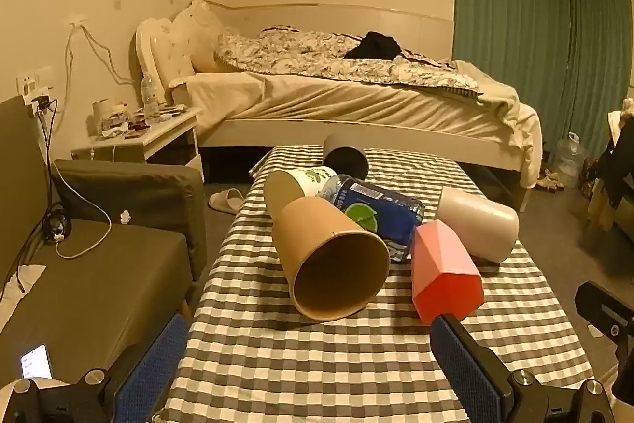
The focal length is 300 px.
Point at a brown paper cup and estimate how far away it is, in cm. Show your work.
Pixel: (333, 262)
Edges: (315, 197), (351, 313)
Apparent size = sqrt((351 - 315)^2 + (313 - 197)^2) = 121 px
Physical size: about 10.9 cm
Distance from the camera = focal length * physical size / apparent size = 300 * 10.9 / 121 = 27.0 cm
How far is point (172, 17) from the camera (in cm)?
130.4
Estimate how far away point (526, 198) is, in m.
1.360
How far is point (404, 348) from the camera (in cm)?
22.1
